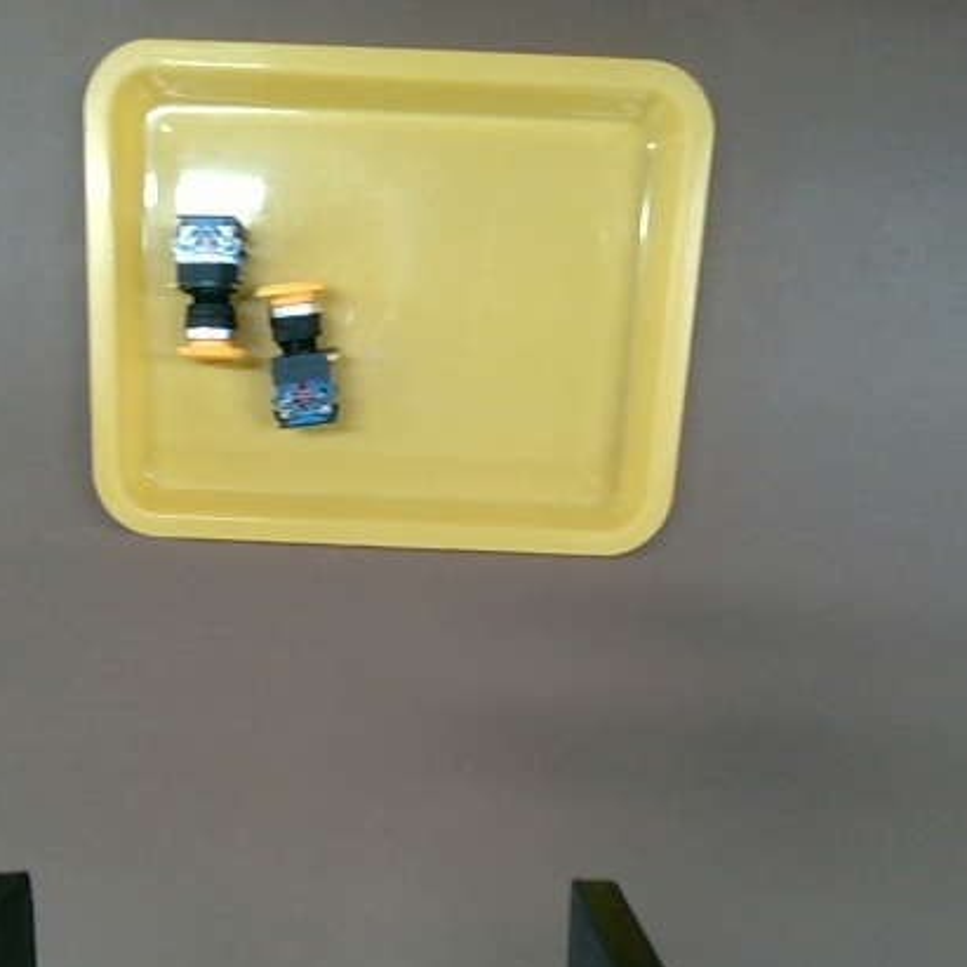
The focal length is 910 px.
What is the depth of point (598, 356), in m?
0.534
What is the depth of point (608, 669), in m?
0.575
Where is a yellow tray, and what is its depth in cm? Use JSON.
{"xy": [492, 210], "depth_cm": 51.7}
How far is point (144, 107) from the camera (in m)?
0.500
